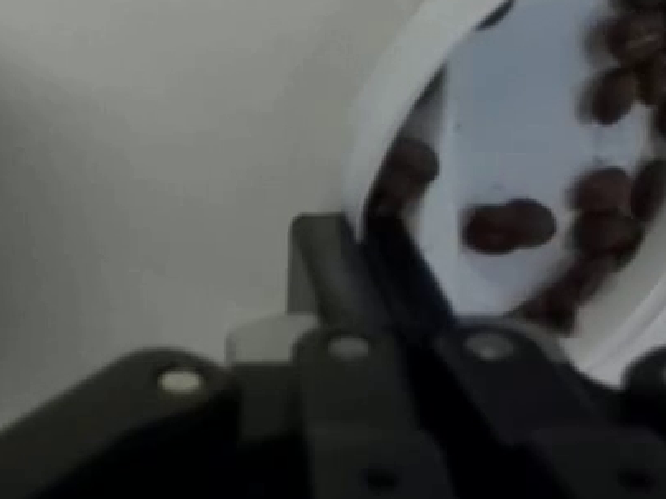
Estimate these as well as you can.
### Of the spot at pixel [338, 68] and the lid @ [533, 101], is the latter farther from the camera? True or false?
false

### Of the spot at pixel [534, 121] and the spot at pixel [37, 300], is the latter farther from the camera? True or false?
true

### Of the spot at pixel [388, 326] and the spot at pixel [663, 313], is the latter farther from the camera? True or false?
true

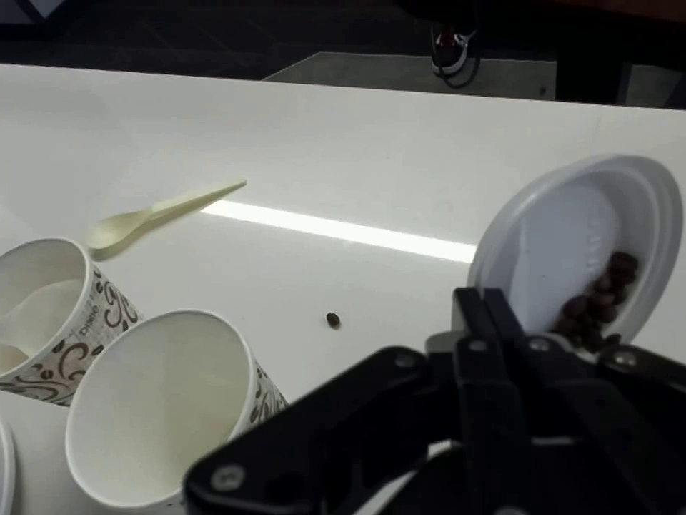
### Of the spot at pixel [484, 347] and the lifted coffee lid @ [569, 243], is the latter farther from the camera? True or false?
true

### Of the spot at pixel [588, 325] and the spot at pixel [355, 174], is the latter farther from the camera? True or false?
true

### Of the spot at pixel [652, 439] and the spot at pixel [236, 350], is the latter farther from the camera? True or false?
true

